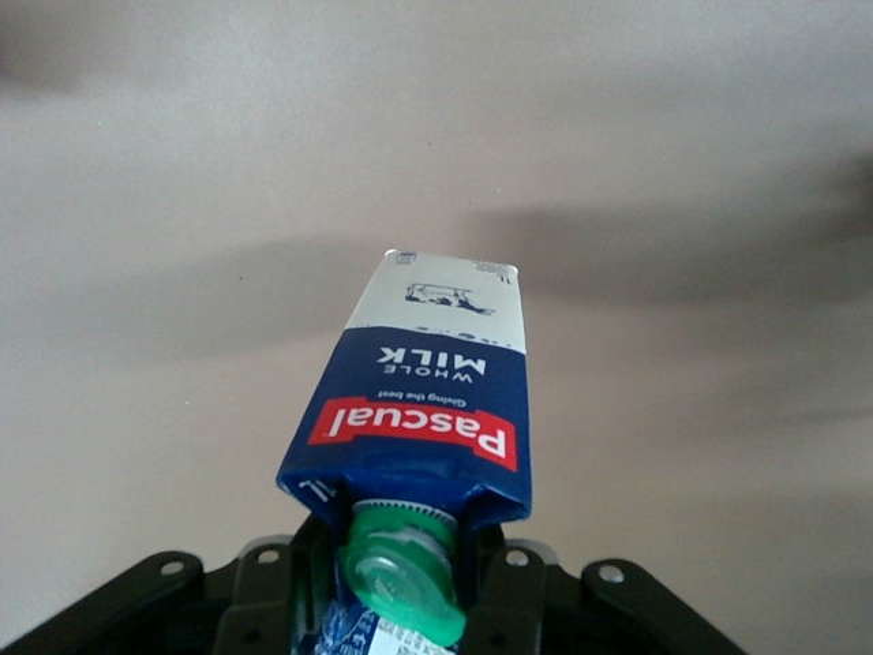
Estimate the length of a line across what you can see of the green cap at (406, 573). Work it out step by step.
Actual size: about 3.1 cm
Edges: (390, 619), (431, 508)
Size in pixels = sqrt((431 - 390)^2 + (619 - 508)^2) = 118 px
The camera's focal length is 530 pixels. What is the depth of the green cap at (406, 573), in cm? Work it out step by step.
Depth = focal length * actual size / size in pixels = 530 * 3.1 / 118 = 13.9 cm
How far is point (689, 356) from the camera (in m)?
0.506
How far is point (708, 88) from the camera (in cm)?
40.3
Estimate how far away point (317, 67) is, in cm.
40.1
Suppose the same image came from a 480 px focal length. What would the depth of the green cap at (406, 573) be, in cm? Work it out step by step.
Depth = focal length * actual size / size in pixels = 480 * 3.1 / 118 = 12.6 cm
